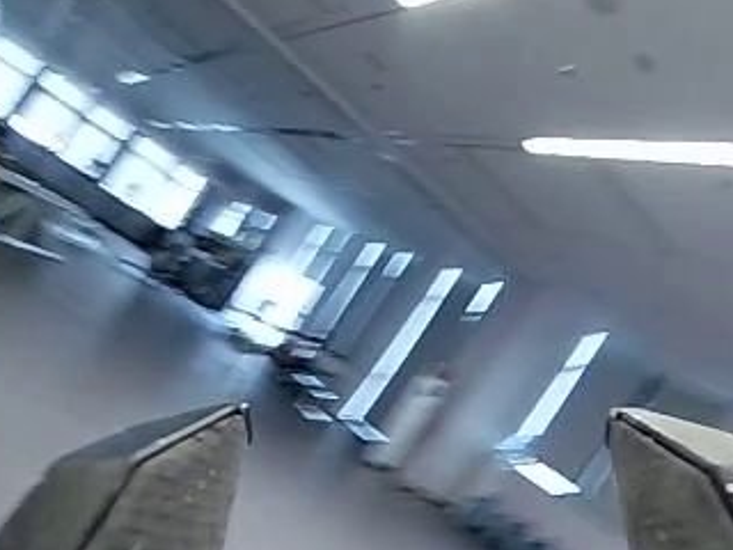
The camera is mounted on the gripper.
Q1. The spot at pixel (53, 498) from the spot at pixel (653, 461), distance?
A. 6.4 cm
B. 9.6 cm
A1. A

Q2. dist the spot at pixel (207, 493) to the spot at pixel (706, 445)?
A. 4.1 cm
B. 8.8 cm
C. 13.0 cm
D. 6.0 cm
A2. D

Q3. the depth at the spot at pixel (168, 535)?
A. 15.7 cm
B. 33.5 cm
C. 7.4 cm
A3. C

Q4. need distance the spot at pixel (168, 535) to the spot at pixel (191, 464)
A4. 0.9 cm

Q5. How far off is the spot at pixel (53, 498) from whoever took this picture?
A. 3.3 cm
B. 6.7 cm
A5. B

